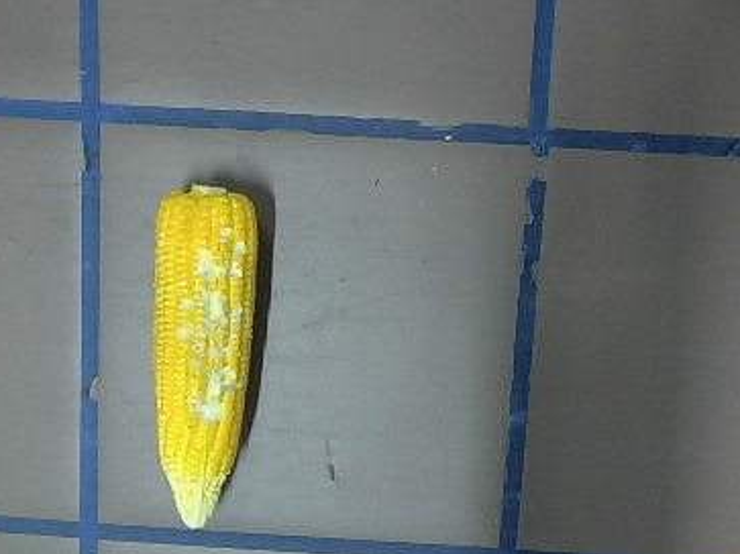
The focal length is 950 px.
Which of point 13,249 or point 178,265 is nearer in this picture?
point 178,265

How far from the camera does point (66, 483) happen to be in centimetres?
54.6

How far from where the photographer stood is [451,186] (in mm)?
504

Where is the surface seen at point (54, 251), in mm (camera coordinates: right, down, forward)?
(-172, -14, 523)

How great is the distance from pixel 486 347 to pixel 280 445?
0.421ft

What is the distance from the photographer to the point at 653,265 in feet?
1.654

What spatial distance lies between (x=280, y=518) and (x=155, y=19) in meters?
0.283

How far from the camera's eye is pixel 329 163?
506 millimetres

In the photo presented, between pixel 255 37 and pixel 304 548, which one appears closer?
pixel 255 37

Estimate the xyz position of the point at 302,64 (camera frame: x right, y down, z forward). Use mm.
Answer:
(-35, -112, 498)

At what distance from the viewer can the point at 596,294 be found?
50.9cm

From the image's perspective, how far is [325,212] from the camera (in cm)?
51.1

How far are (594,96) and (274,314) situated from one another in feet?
0.681

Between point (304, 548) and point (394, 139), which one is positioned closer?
point (394, 139)

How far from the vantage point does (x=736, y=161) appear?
1.614 ft

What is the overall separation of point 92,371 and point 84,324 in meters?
0.027

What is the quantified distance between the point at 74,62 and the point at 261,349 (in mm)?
182

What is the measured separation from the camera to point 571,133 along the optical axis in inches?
19.48

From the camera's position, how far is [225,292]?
1.602 feet

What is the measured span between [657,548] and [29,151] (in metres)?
0.411

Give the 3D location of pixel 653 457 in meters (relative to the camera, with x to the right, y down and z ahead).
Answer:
(0.158, 0.101, 0.522)
